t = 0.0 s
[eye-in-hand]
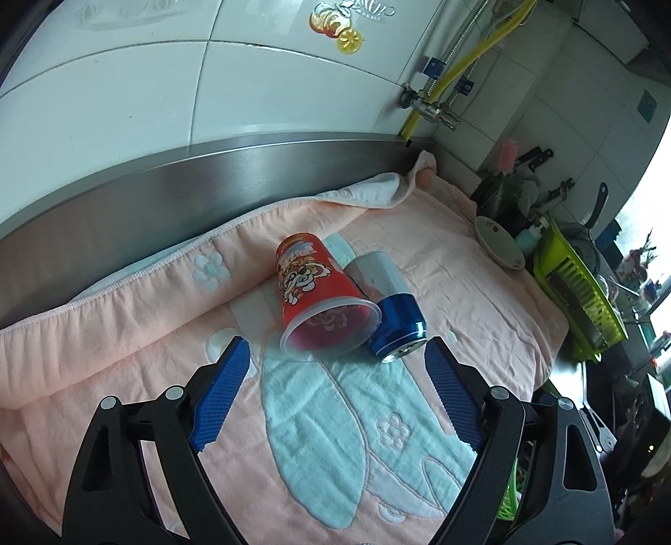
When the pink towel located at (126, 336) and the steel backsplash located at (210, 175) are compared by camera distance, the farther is the steel backsplash.
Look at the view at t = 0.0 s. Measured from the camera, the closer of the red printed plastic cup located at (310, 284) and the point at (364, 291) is the red printed plastic cup located at (310, 284).
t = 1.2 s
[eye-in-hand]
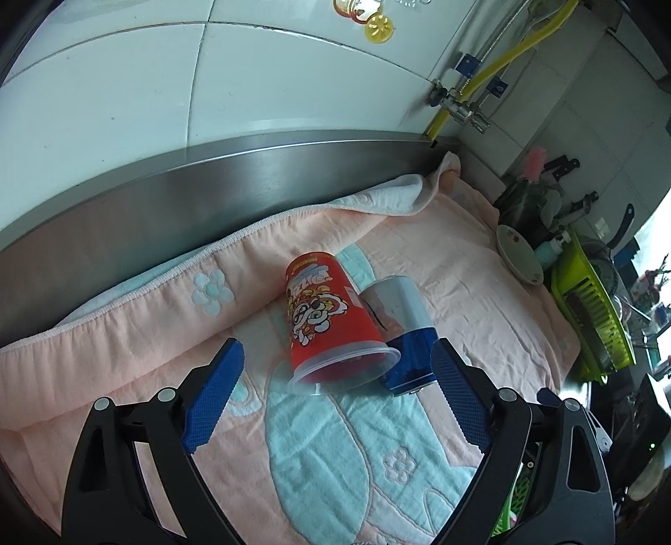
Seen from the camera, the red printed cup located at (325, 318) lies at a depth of 7.2 in.
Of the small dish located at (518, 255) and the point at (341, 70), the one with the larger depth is the small dish located at (518, 255).
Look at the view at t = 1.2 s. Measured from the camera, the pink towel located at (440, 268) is 15.3 in away.
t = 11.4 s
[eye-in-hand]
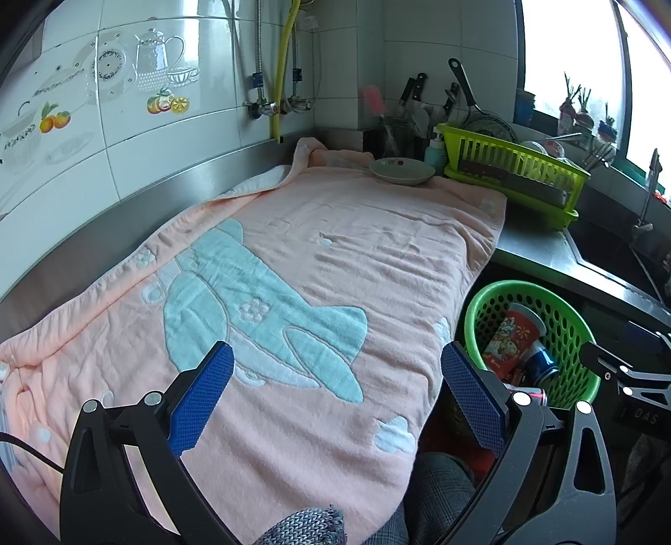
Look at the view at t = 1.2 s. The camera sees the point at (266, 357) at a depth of 8.6 in.
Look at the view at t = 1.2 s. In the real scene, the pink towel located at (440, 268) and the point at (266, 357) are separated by 11.6 in, point to point.
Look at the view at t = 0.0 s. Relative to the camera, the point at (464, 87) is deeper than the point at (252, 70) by 8.9 in.
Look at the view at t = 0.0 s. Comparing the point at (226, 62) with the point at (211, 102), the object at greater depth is the point at (211, 102).
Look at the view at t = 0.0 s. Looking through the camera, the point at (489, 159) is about 22.7 in away.
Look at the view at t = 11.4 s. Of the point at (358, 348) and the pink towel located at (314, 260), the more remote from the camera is the pink towel located at (314, 260).
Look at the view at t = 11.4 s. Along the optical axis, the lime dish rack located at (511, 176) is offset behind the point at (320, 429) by 11.4 in.
